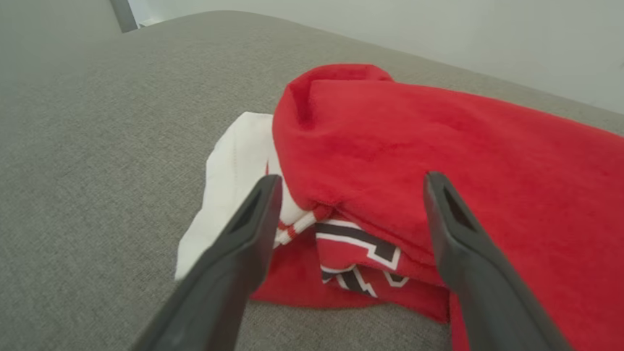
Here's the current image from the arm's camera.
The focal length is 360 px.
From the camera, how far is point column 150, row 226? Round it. about 8in
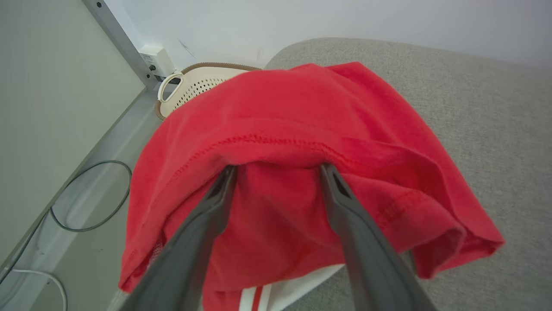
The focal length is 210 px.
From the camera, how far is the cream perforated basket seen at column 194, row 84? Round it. about 22in
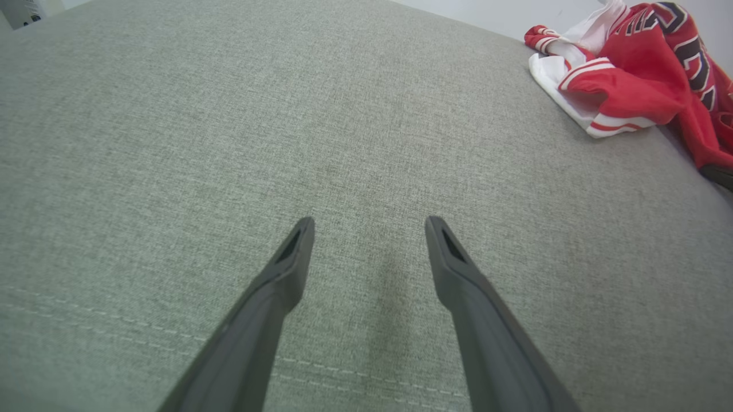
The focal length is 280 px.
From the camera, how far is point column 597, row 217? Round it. about 6in
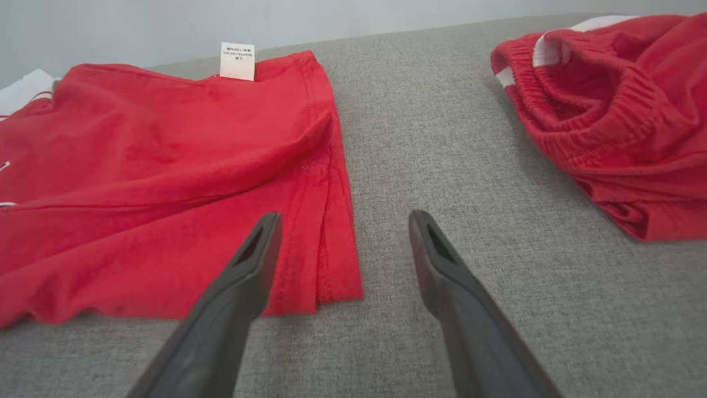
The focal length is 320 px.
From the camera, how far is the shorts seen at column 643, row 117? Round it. about 4in
